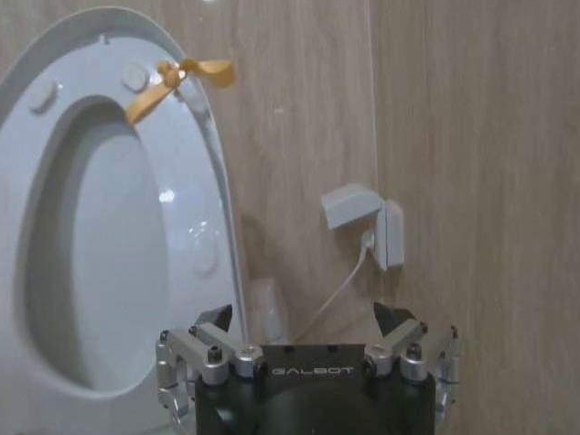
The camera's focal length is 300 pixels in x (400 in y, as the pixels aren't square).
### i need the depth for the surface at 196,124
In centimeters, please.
about 38.2 centimeters

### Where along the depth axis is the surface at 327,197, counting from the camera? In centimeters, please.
about 63.2 centimeters

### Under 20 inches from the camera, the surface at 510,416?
yes

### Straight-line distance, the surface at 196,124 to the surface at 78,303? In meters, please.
about 0.270 meters

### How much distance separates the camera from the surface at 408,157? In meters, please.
about 0.541 meters

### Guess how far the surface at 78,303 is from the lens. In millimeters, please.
about 433 millimeters

